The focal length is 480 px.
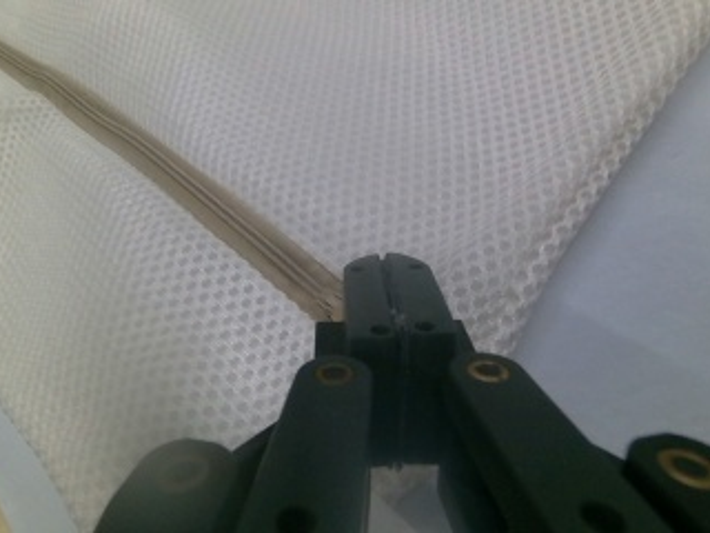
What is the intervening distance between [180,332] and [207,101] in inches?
4.39

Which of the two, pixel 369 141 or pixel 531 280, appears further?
pixel 369 141

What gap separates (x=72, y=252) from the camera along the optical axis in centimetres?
18.0

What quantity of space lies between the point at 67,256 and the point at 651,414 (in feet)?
0.64

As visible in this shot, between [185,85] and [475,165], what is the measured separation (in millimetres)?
132

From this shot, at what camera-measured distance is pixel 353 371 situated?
0.234 ft

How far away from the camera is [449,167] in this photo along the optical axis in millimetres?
175

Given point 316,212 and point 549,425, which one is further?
point 316,212

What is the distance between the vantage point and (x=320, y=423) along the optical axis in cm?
6.1

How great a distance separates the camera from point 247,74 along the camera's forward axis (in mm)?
209

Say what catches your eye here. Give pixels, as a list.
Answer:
- zipper (127, 152)

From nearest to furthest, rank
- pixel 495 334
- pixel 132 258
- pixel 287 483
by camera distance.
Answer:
pixel 287 483 → pixel 495 334 → pixel 132 258

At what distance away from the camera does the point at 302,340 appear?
129 millimetres

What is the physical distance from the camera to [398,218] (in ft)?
0.55

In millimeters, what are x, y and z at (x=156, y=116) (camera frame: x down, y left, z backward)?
(-65, 86, -207)

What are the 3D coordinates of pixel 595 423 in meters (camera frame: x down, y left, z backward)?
(0.036, -0.055, -0.112)

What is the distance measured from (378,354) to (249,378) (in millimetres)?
54

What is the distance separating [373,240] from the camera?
0.540 ft
